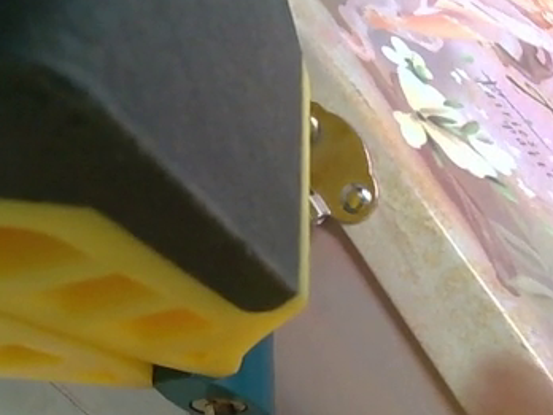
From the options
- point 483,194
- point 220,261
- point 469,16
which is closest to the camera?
point 220,261

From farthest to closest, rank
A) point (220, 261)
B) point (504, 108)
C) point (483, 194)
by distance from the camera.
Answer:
point (504, 108)
point (483, 194)
point (220, 261)

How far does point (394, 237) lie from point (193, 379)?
0.130 ft

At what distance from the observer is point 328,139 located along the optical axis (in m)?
0.101

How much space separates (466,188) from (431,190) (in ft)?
0.035

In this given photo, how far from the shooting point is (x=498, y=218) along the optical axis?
0.108 meters

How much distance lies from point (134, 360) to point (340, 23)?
7.9 cm

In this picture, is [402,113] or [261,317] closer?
[261,317]

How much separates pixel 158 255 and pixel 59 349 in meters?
0.027

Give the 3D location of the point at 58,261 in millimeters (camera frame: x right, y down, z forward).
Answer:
(-15, 4, 42)

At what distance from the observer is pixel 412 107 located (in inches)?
4.59

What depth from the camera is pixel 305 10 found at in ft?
0.378

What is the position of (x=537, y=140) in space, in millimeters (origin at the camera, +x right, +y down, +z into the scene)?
(55, -14, 141)

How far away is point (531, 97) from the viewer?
0.156m

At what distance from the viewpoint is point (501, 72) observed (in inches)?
6.10

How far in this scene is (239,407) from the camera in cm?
9.1

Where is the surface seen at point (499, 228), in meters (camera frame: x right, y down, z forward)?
(0.036, 0.003, 0.106)

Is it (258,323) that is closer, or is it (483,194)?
(258,323)

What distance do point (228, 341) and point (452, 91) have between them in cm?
8.9

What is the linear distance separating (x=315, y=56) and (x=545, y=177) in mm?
56

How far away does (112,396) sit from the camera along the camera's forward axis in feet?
0.462

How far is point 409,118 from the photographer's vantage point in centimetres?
11.3

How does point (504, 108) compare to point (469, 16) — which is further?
point (469, 16)
